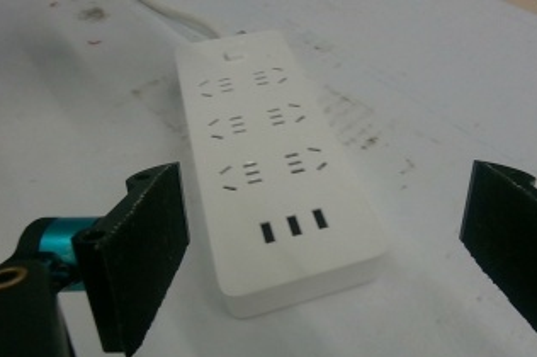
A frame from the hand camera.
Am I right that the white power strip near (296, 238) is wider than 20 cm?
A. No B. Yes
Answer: A
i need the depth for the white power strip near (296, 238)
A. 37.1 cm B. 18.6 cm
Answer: B
